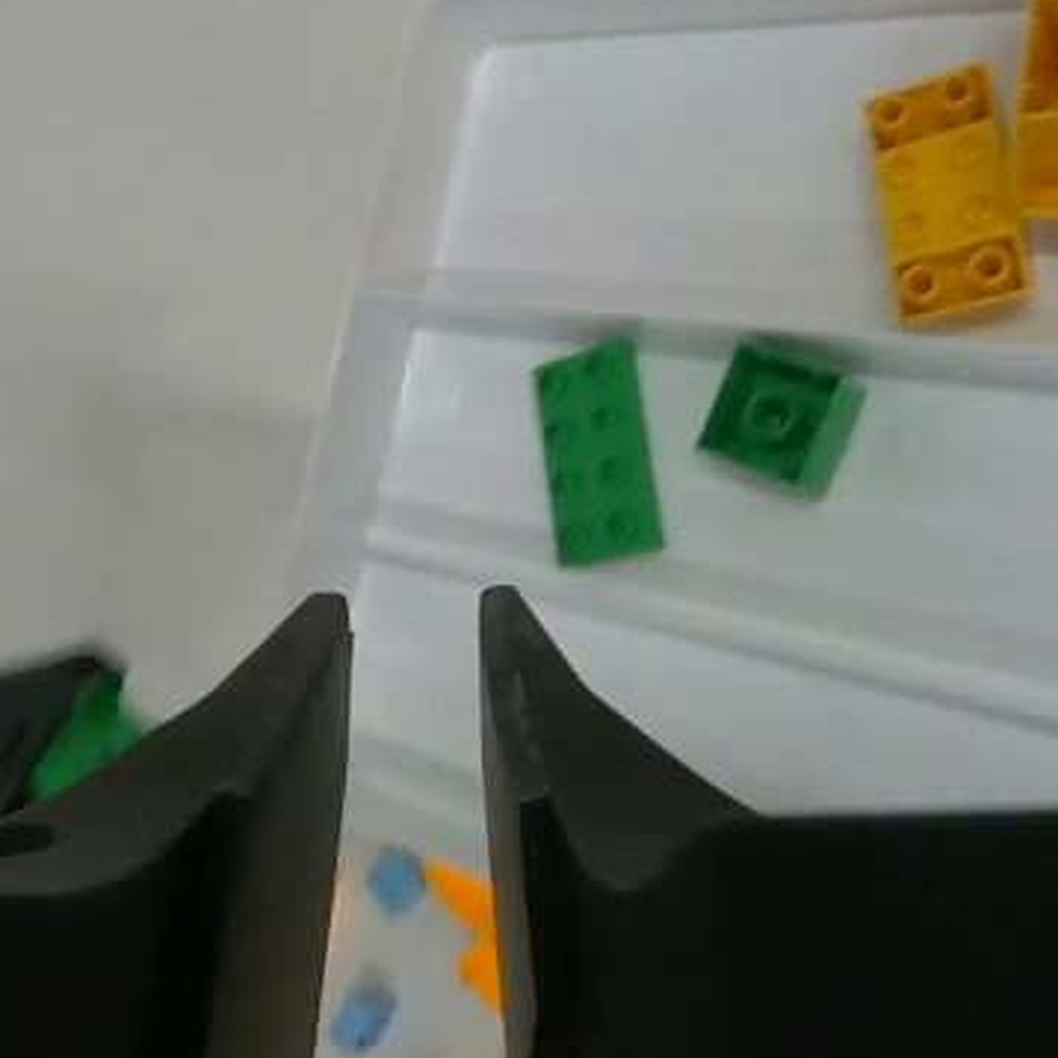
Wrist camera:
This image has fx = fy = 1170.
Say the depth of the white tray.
~0.280 m
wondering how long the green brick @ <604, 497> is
~0.061 m
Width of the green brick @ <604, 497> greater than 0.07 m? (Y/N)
N
